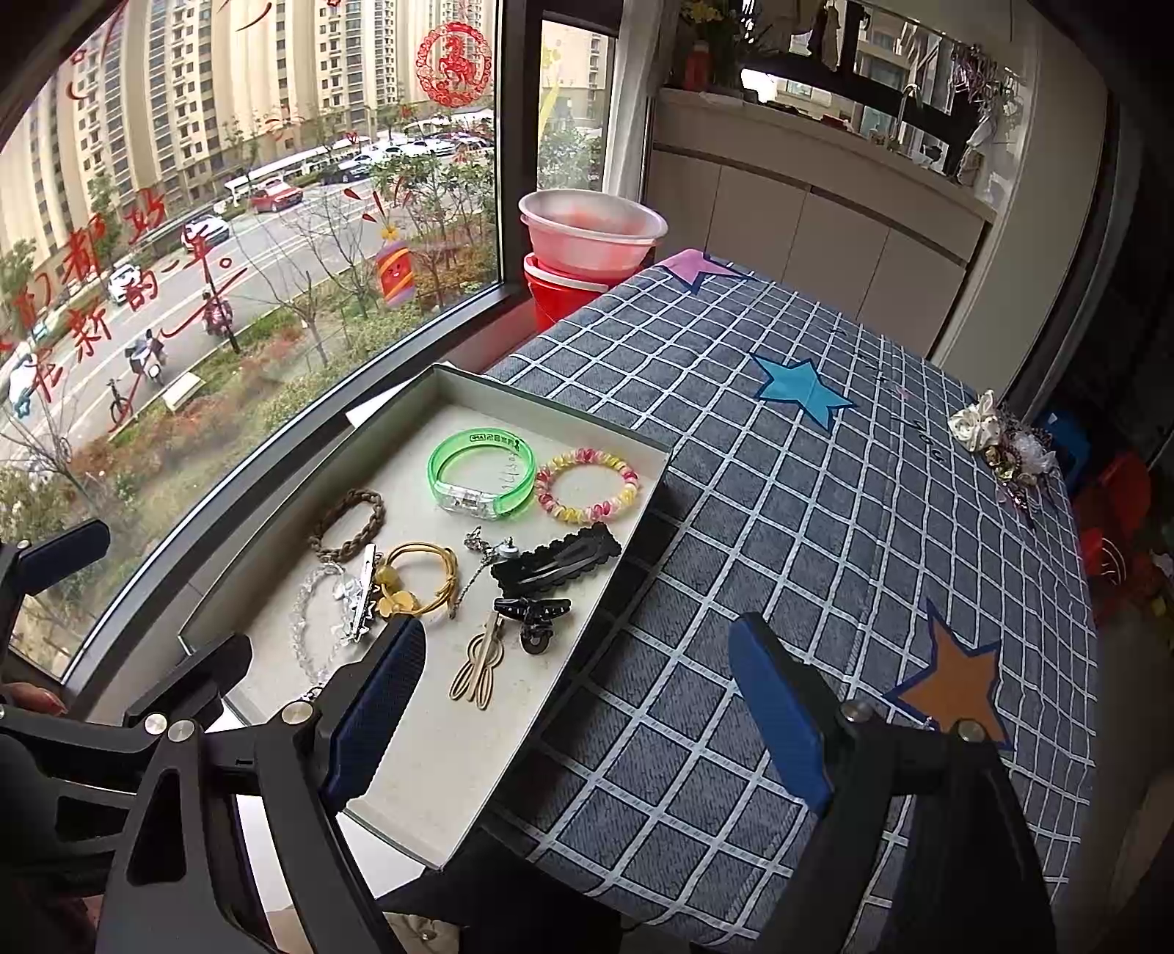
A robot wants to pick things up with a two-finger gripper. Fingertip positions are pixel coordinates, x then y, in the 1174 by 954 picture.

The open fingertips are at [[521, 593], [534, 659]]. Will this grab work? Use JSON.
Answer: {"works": true}

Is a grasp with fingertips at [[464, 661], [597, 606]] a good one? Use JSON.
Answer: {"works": false, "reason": "blocked"}

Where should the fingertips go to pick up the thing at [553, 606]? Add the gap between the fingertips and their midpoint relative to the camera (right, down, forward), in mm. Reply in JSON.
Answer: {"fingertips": [[508, 585], [535, 664]], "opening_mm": 51, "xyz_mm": [-30, 69, 247]}

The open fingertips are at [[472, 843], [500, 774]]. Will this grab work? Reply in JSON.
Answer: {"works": false, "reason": "too_narrow"}

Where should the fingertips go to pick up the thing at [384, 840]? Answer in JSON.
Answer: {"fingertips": [[510, 713], [554, 754]]}

